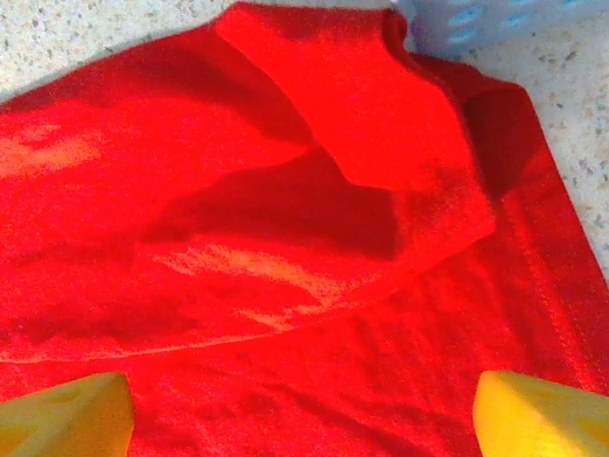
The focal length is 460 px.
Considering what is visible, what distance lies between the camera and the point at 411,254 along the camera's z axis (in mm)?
127

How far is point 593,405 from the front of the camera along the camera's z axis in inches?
2.94

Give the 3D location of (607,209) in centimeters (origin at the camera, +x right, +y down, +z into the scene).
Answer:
(9.5, -0.6, 14.4)

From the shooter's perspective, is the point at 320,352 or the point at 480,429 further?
the point at 320,352

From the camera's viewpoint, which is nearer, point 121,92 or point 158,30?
point 121,92

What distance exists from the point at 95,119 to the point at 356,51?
0.380ft

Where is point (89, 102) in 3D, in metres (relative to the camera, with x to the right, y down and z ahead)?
(-0.084, -0.049, 0.174)

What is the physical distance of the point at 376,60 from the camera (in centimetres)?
10.6

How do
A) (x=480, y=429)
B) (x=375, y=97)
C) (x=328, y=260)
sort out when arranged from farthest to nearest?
(x=328, y=260)
(x=375, y=97)
(x=480, y=429)

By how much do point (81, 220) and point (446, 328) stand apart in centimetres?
15.7

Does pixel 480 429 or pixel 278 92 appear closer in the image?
pixel 480 429

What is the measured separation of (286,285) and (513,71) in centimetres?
10.4

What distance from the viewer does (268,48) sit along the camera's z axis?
0.451 feet

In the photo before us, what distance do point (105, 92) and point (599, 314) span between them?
0.616ft

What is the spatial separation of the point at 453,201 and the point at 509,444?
57 millimetres

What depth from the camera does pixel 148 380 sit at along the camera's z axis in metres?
0.193

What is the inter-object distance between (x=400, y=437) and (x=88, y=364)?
13.8cm

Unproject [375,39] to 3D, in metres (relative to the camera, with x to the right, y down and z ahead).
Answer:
(0.016, -0.043, 0.103)

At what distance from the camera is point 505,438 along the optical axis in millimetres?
82

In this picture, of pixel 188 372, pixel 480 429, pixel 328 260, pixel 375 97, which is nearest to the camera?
pixel 480 429

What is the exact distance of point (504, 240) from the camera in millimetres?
150

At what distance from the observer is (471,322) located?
0.503ft

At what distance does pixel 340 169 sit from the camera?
14.9 centimetres
